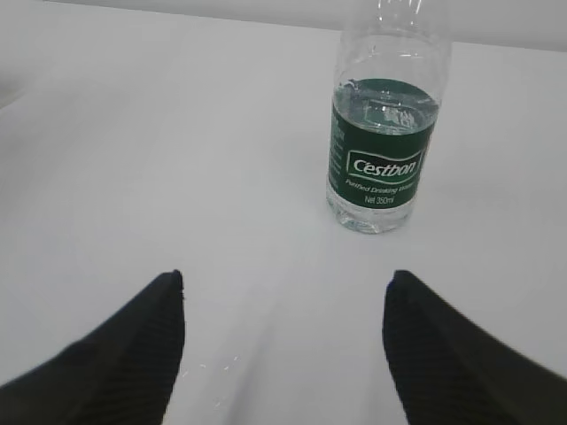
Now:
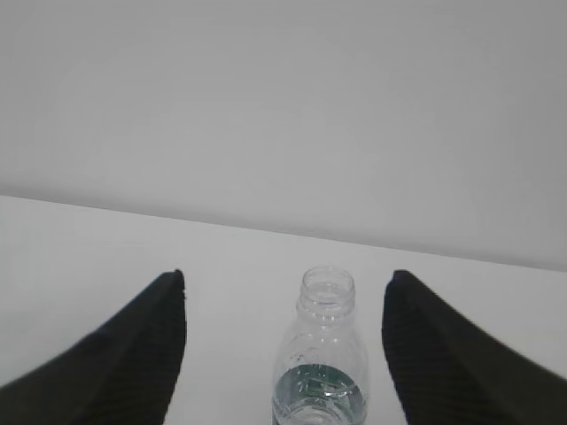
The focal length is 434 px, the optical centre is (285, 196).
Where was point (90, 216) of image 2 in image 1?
[125, 14]
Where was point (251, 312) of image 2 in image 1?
[298, 90]
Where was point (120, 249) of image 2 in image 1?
[158, 39]
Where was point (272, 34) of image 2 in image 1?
out of view
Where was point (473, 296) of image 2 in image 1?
[547, 80]
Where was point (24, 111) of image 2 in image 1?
out of view
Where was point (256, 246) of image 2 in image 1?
[302, 40]
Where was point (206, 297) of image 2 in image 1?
[251, 78]
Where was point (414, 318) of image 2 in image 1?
on the gripper
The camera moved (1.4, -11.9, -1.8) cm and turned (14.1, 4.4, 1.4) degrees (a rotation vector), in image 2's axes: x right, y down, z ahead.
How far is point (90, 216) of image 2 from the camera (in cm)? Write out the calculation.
Match in image 1: (125, 14)
Lens distortion: small
Without the rotation = (125, 14) rotated by (-14.1, -4.4, -1.4) degrees = (95, 131)
Parallax in y = 131 - 216 = -85 px
Pixels from centre = 131 - 196 = -65 px
Depth = (focal length * move down - pixels from centre * move ahead) / parallax = (434 * (-11.9) - (-65) * (-1.8)) / (-85) = (-5164.6 - 117) / (-85) = -5281.6 / (-85) = 62.1 cm
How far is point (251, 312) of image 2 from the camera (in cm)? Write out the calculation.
Match in image 1: (298, 90)
Lens distortion: small
Without the rotation = (298, 90) rotated by (-14.1, -4.4, -1.4) degrees = (263, 199)
Parallax in y = 199 - 312 = -113 px
Pixels from centre = 199 - 196 = 3 px
Depth = (focal length * move down - pixels from centre * move ahead) / parallax = (434 * (-11.9) - 3 * (-1.8)) / (-113) = (-5164.6 - (-5.4)) / (-113) = -5159.2 / (-113) = 45.7 cm
